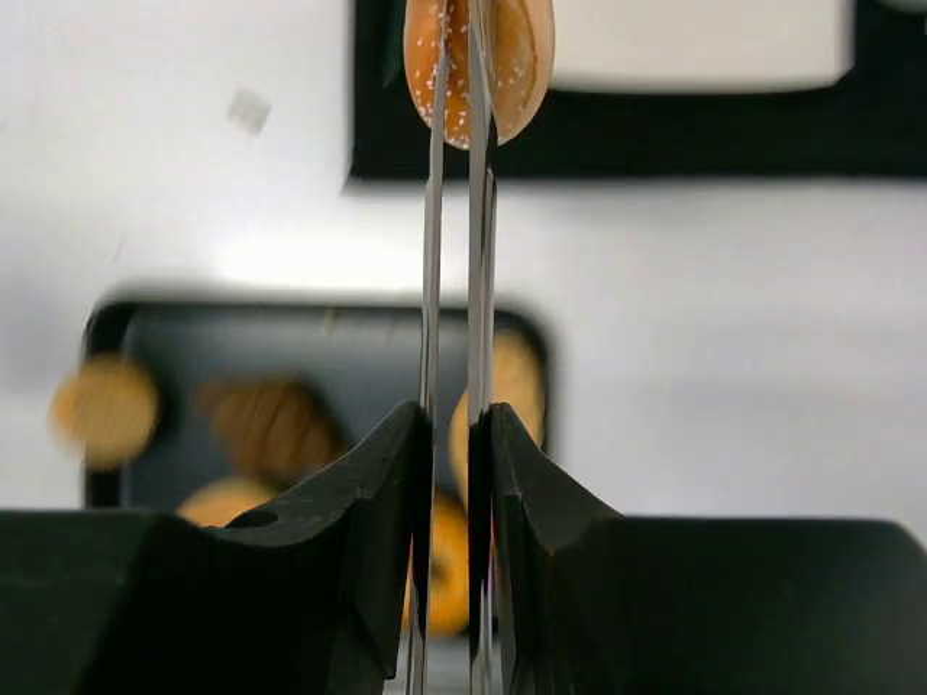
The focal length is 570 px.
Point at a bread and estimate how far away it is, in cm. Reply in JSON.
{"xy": [105, 409], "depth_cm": 38.9}
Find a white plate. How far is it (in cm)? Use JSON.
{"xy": [616, 44], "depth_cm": 37.4}
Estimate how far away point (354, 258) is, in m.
0.413
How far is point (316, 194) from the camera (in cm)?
41.5
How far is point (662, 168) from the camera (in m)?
0.378
